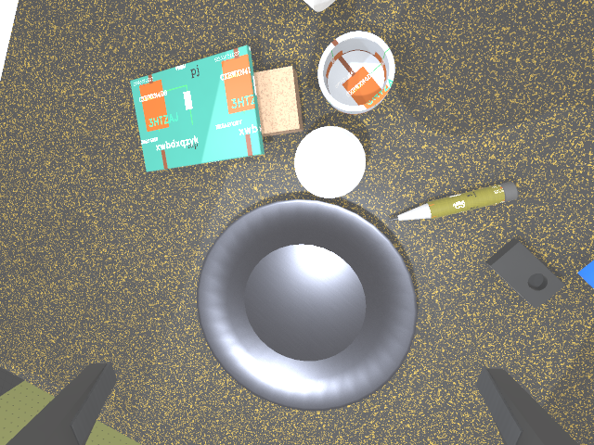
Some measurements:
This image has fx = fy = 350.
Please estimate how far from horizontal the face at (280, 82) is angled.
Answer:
roughly 0°
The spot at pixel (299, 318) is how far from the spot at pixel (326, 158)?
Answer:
roughly 18.8 cm
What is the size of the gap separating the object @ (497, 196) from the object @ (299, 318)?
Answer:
roughly 1.6 cm
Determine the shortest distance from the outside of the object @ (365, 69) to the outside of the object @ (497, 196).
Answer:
roughly 10.5 cm
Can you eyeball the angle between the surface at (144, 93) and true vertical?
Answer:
roughly 76°
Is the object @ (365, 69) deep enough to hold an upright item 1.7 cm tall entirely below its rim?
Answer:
yep
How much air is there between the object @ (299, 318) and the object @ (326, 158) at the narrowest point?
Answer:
roughly 0.8 cm
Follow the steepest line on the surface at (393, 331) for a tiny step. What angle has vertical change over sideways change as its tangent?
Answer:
roughly 19°
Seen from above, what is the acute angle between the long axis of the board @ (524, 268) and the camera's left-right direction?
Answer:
roughly 43°
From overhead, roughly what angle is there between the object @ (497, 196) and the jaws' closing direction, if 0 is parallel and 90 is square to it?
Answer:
roughly 16°
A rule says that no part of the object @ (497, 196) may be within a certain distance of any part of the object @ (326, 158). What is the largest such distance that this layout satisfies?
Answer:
roughly 5.1 cm
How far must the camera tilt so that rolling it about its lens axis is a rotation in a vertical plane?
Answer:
roughly 77°
